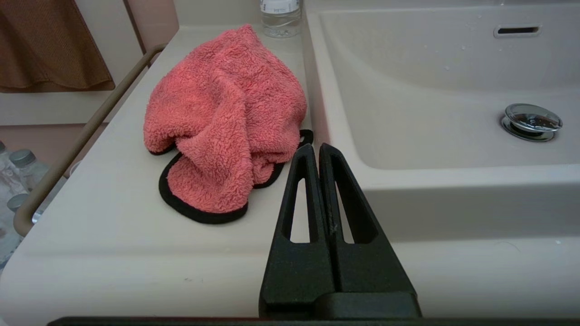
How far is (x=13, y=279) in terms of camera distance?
0.183 meters

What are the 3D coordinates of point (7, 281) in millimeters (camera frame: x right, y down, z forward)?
(-177, 71, 182)

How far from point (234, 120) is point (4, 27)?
0.574m

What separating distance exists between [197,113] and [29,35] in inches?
19.74

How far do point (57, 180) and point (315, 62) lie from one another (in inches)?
11.24

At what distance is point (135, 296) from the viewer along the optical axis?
0.177 meters

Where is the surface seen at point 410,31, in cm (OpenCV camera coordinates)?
(17.9, -20.3, 43.6)

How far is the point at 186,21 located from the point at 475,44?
49.0cm

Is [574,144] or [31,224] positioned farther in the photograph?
[574,144]

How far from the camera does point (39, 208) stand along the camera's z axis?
10.78 inches

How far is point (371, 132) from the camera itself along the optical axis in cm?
37.7

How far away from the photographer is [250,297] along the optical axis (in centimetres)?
17.7

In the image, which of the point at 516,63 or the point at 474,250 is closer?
the point at 474,250

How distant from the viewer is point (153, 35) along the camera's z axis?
1.878 ft

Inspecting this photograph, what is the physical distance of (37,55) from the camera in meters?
0.538

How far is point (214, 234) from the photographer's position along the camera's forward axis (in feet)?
0.683

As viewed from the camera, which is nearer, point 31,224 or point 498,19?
point 31,224
